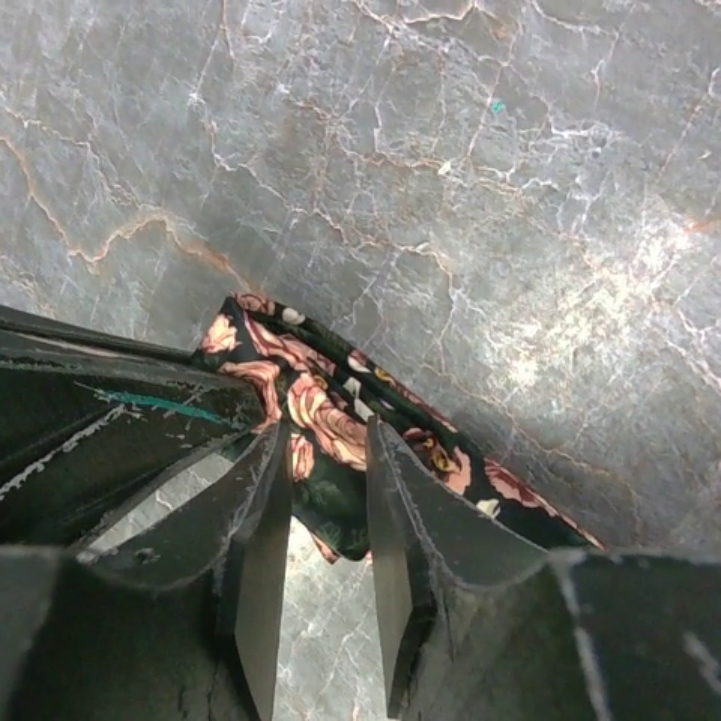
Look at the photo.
Input: distance camera the cloth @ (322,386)
Output: Estimated at 0.165 meters.
